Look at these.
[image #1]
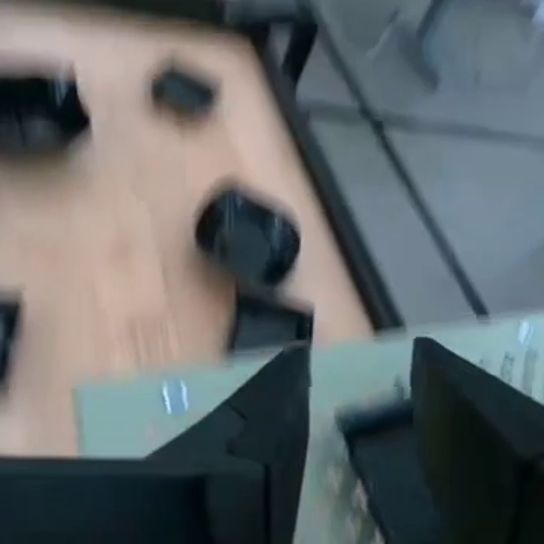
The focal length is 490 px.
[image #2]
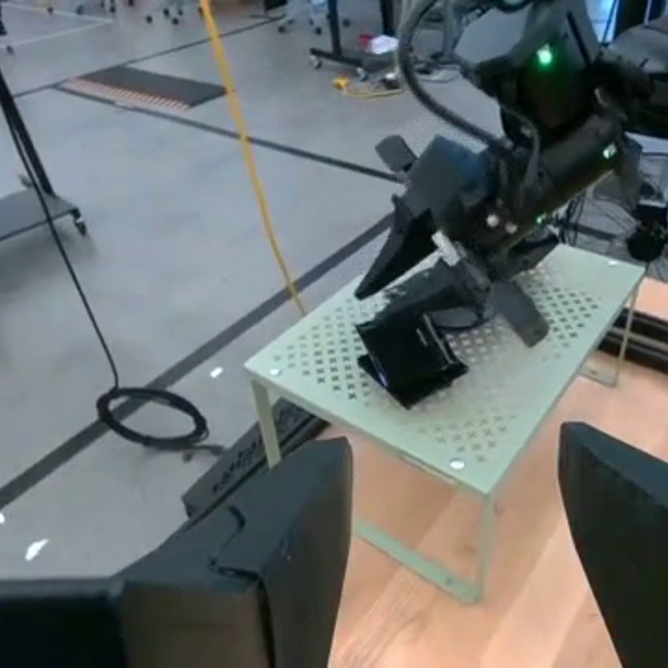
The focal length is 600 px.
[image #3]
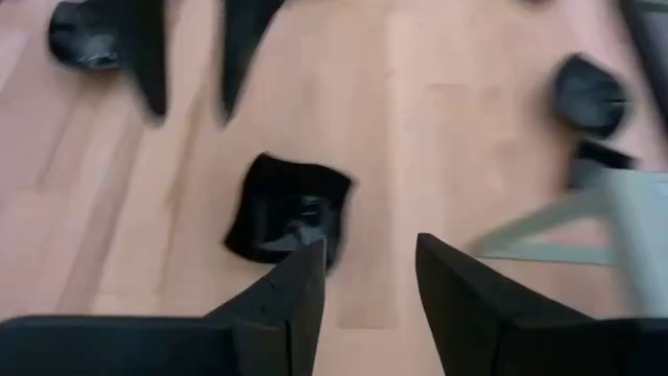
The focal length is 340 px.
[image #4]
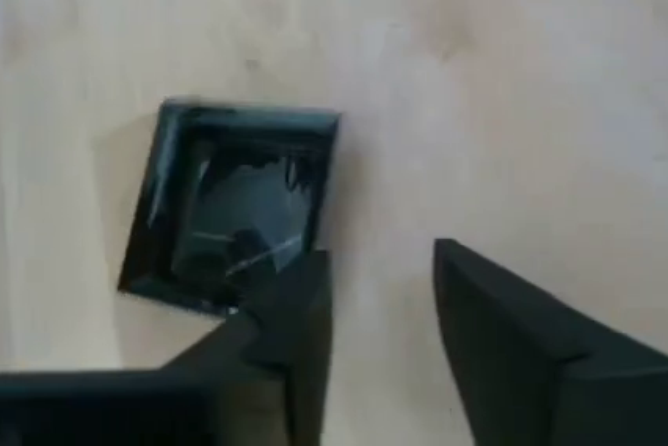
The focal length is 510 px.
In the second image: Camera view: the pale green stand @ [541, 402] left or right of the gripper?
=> Right
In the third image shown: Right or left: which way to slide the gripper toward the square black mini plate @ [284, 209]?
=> Left
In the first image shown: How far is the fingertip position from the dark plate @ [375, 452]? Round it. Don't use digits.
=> Three inches
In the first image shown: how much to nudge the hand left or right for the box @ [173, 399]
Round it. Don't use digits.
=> Left: two inches
